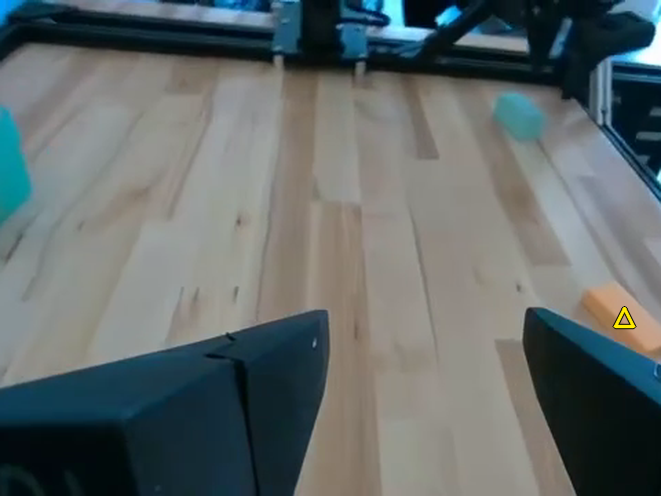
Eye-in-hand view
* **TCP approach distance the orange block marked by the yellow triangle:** 19.9 centimeters
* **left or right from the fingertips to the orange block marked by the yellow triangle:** right
